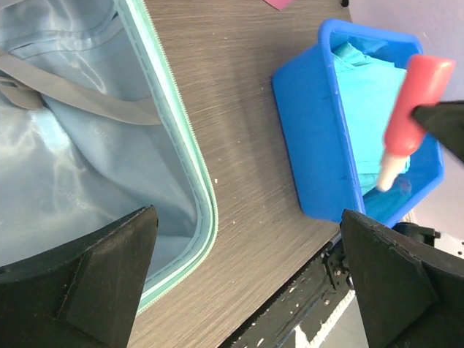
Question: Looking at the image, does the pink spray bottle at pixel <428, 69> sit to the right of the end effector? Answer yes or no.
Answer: yes

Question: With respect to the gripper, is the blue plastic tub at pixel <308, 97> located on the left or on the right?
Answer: right

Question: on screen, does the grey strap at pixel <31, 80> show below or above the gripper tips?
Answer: above

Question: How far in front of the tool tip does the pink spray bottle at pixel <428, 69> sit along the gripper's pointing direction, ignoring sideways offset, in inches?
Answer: 5.6 inches

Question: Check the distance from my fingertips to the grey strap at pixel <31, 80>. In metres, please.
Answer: 0.223 metres

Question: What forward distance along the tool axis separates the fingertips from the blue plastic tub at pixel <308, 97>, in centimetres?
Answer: 28.7 centimetres

